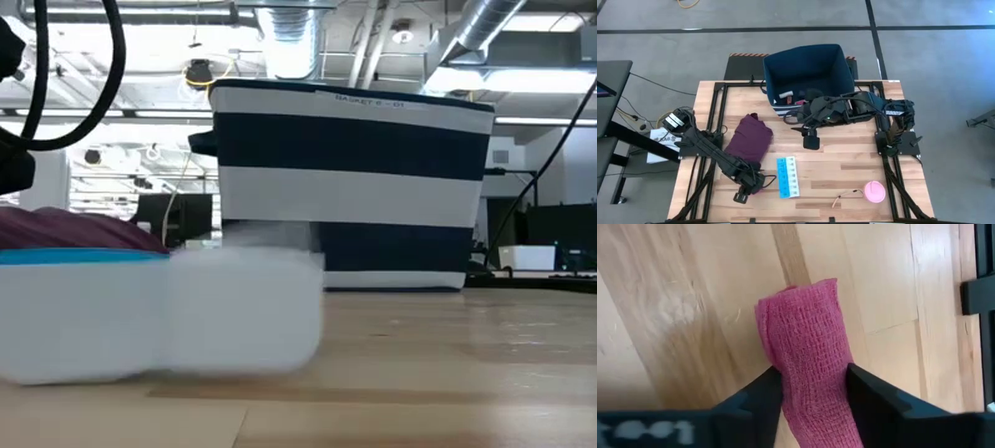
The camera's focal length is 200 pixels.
**Question:** Can you tell how far the pink woven roll at (811,361) is from the camera? Roughly is fine. Tell me briefly.
**Answer:** Looks like 9 cm.

**Question:** Identify whether the end effector should move up or down in the wrist image to point at the pink woven roll at (811,361). Tell me briefly.
**Answer:** Up, as the camera sees it.

